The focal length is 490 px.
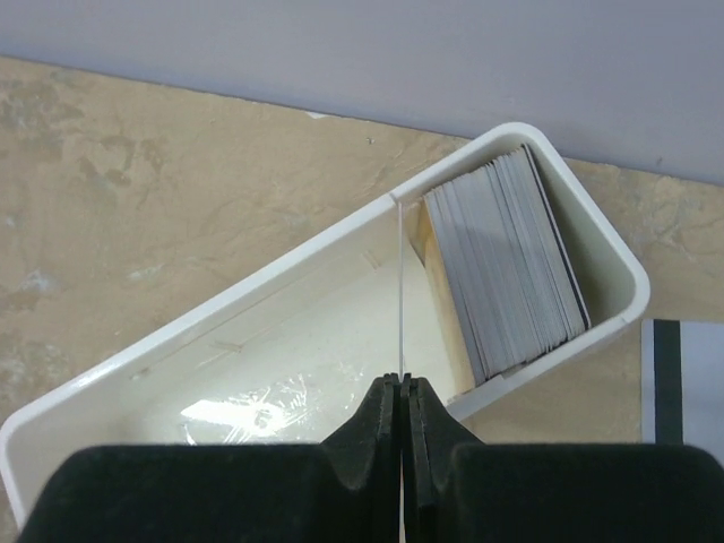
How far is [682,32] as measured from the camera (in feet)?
0.75

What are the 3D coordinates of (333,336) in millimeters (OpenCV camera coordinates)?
(-15, 34, 261)

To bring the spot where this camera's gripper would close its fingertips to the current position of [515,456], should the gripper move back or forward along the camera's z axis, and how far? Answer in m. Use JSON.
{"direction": "back", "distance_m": 0.112}

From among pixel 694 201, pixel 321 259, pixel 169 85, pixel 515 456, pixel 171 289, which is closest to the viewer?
pixel 515 456

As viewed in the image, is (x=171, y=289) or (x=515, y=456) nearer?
(x=515, y=456)

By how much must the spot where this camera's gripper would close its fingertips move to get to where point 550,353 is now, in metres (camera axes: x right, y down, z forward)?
(0.063, -0.005, 0.043)

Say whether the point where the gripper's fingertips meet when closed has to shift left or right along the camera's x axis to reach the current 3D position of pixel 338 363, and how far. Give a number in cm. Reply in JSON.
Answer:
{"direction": "left", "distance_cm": 2.3}

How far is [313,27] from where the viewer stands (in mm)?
280

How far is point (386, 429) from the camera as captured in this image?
9.5 cm

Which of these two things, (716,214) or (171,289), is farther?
(171,289)

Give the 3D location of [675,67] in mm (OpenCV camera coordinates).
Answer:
(159, -104, 234)

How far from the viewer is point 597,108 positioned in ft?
0.82

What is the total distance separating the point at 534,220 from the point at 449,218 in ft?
0.12

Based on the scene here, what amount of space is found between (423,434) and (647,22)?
0.25m

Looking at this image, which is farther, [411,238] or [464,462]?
[411,238]

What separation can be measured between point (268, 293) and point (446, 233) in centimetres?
8.4

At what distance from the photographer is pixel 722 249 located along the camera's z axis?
237 mm

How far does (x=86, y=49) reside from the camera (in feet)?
1.10

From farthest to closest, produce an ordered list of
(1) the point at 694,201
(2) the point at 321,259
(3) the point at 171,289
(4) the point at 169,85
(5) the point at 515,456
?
1. (4) the point at 169,85
2. (3) the point at 171,289
3. (1) the point at 694,201
4. (2) the point at 321,259
5. (5) the point at 515,456

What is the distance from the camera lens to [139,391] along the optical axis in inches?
9.85

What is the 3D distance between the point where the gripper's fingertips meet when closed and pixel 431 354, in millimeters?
107

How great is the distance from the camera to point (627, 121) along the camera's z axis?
0.25 meters

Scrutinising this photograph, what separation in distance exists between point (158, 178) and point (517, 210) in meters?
0.22

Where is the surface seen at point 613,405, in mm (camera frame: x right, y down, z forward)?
(124, 66, 230)

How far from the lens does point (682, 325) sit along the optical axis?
23.2cm

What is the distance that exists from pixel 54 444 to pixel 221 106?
20.3 centimetres

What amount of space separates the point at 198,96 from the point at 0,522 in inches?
10.39
